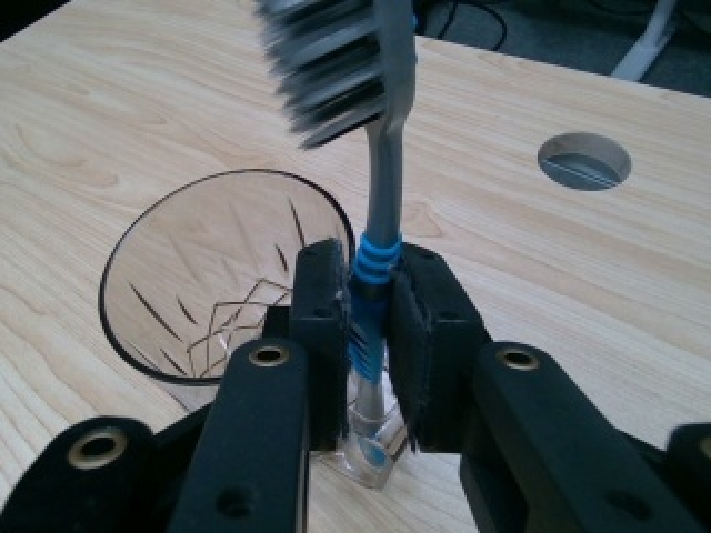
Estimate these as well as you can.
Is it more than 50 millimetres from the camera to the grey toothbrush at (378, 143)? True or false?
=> True
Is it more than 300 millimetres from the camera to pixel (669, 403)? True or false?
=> False
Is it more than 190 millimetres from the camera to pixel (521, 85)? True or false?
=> True
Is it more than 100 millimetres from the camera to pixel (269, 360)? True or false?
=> False
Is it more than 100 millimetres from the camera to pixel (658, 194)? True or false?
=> True
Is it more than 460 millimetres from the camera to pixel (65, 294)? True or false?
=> False
